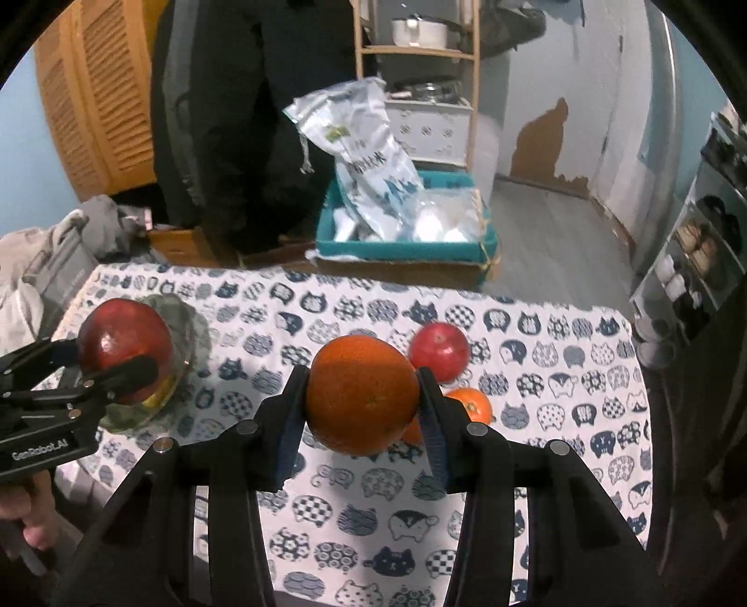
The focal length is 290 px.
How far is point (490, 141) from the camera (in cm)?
87.3
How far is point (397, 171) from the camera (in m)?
0.59
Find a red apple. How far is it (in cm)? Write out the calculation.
Position in the image: (439, 346)
Edges: (416, 333), (465, 367)
Apparent size = sqrt((465 - 416)**2 + (367 - 333)**2) = 60 px
Real size ~ 6.6 cm
Depth = focal length * real size / apparent size = 290 * 6.6 / 60 = 31.9 cm
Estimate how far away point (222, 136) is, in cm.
46.2
